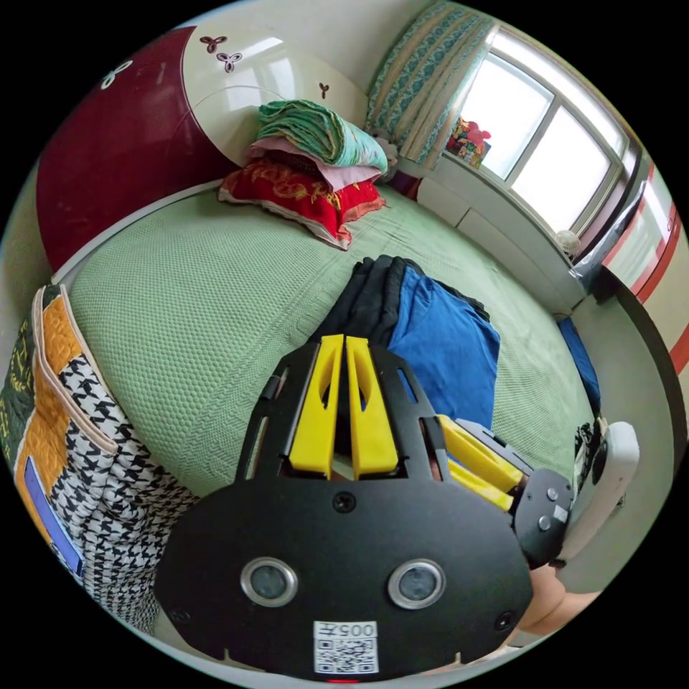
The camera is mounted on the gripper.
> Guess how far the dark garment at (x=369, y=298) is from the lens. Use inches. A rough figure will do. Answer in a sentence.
The estimated depth of the dark garment at (x=369, y=298) from the camera is 13 inches.
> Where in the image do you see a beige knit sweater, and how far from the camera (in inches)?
This photo doesn't show any beige knit sweater.
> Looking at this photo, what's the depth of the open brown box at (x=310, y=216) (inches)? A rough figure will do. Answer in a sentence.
I don't see any open brown box in this image.
